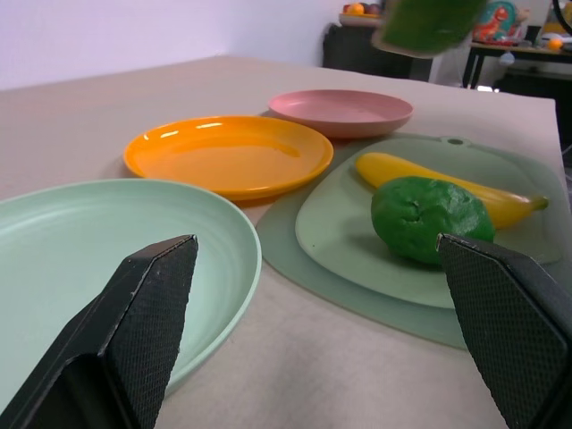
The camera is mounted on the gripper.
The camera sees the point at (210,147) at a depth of 0.37 m.
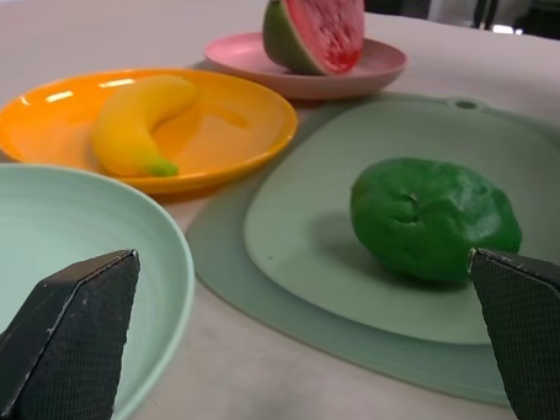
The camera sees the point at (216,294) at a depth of 0.20 m.
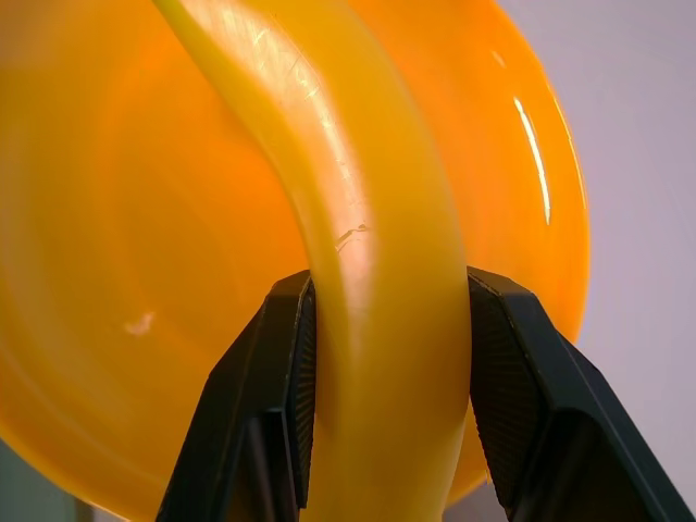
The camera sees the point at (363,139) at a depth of 0.08 m.
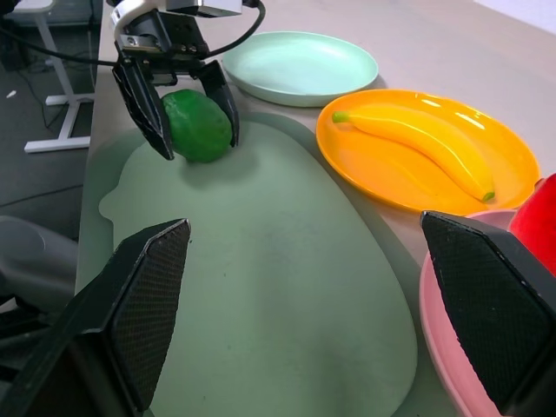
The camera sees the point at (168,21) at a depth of 0.26 m.
